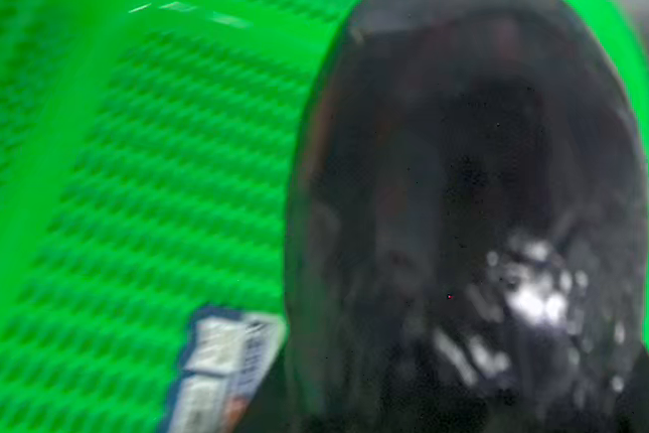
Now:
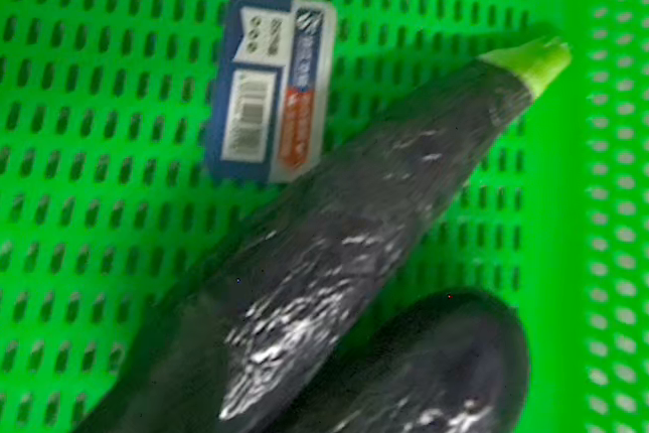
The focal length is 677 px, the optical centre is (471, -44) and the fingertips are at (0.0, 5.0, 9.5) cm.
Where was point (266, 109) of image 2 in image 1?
[208, 415]
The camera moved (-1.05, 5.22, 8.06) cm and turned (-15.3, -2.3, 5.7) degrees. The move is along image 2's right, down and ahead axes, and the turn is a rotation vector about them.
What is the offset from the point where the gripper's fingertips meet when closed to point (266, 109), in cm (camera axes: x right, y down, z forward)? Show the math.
In image 1: (208, 415)
Lens distortion: small, but non-square pixels can throw off triangulation
Depth ≈ 21.3 cm
Right of the camera ≈ -6.4 cm
Down from the camera ≈ 4.5 cm
From the fingertips = (right, down, depth) − fingertips = (-6.4, 4.5, 21.3) − (0.0, 5.0, 9.5) = (-6.4, -0.5, 11.8) cm
Between the fingers? no
